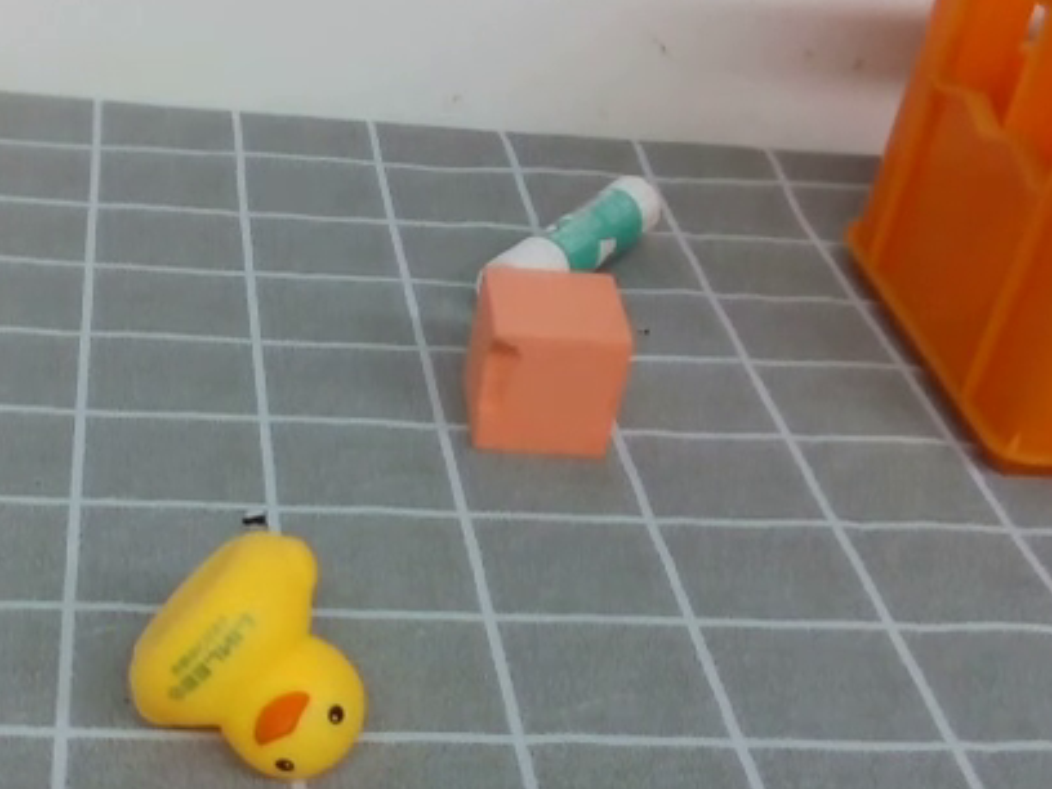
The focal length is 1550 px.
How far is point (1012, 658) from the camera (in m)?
0.372
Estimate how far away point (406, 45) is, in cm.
56.3
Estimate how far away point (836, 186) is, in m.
0.564
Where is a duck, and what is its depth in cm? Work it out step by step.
Position in the image: (230, 658)
Opposite edges: (164, 604), (364, 693)
Size in pixels = sqrt((364 - 164)**2 + (693 - 604)**2) = 219 px
True size ~ 4.5 cm
Distance = focal length * true size / size in pixels = 1550 * 4.5 / 219 = 31.8 cm
